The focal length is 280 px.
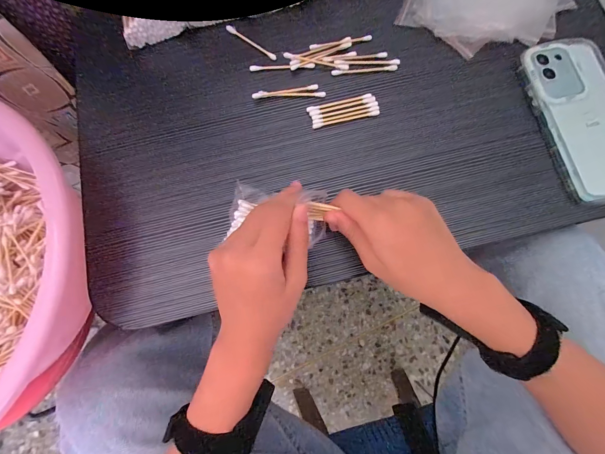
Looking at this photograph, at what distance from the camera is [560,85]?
0.897 feet

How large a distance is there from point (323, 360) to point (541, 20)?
70.9cm

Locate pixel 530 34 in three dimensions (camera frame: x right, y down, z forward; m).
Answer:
(0.231, -0.195, 0.280)

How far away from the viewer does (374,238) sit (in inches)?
8.23

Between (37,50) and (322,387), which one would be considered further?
(322,387)

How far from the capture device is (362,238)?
0.217 metres

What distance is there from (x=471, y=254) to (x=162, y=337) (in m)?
0.354

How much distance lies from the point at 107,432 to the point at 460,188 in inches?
16.68

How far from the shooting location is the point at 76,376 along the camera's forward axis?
0.258 meters

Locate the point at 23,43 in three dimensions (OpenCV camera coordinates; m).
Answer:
(-0.316, -0.209, 0.313)

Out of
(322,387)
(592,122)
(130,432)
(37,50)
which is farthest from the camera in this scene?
(322,387)

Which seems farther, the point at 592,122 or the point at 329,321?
the point at 329,321

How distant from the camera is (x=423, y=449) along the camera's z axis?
13.91 inches

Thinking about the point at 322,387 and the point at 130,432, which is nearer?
the point at 130,432

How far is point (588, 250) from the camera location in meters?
0.253

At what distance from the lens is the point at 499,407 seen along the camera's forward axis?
282 mm

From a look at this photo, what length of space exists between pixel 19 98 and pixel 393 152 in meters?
0.483

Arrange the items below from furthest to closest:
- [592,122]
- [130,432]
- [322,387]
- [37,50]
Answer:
[322,387] → [37,50] → [592,122] → [130,432]

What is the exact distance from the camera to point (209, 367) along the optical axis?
0.726ft

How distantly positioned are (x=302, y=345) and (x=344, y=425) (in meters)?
0.203

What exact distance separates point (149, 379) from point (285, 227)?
8.49 inches

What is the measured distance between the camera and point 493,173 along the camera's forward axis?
0.305 m

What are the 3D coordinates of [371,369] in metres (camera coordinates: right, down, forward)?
(0.173, 0.355, 0.689)
